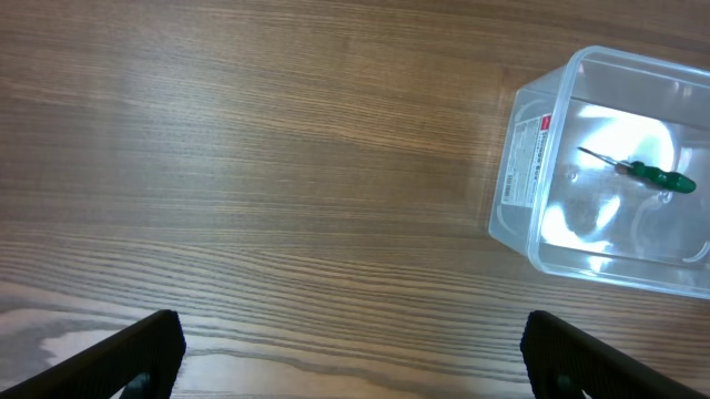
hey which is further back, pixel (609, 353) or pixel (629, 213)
Pixel (629, 213)
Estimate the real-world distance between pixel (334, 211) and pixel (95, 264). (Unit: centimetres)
Approximately 23.7 cm
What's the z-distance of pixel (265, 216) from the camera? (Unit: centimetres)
Approximately 35.9 cm
